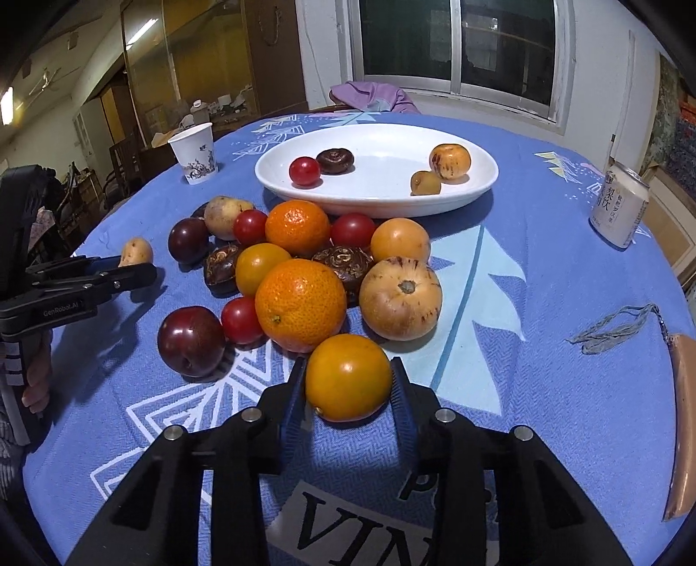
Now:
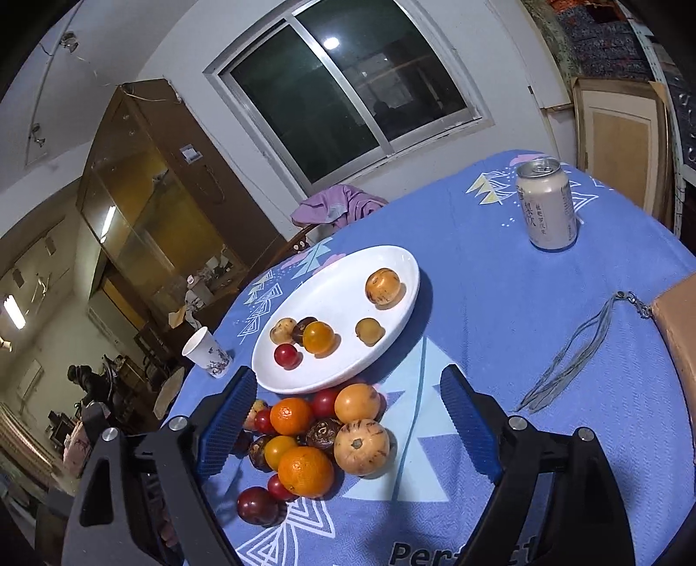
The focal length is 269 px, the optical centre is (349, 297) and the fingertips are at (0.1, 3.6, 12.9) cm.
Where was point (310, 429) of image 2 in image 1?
[321, 252]
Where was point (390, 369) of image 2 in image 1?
[439, 235]
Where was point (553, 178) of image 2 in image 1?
[641, 188]
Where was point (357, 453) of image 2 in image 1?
[408, 299]
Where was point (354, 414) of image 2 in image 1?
[403, 252]
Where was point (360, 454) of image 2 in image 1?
[413, 301]
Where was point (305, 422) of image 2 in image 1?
[316, 241]
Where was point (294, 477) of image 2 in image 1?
[293, 300]
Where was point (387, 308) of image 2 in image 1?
[446, 182]
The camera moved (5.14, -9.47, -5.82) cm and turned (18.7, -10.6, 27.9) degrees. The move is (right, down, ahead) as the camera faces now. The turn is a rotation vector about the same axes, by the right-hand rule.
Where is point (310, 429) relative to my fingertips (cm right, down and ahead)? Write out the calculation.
Same point in image 1: (321, 252)
Lens distortion: too large to triangulate
Depth ≈ 23.1 cm
Right of the camera ≈ -3.7 cm
Down from the camera ≈ 12.5 cm
From the fingertips = (right, down, depth) - fingertips = (-3.7, 12.5, 23.1) - (0.1, 3.6, 12.9) = (-3.8, 8.9, 10.2) cm
Is that point where the fingertips would close? no
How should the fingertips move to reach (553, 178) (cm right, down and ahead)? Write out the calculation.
Same point in image 1: (641, 188)
Lens distortion: too large to triangulate
Depth ≈ 18.8 cm
Right of the camera ≈ 20.1 cm
Down from the camera ≈ -11.7 cm
From the fingertips = (right, down, depth) - fingertips = (20.1, -11.7, 18.8) - (0.1, 3.6, 12.9) = (20.0, -15.3, 5.9) cm
Is that point where the fingertips would close? no
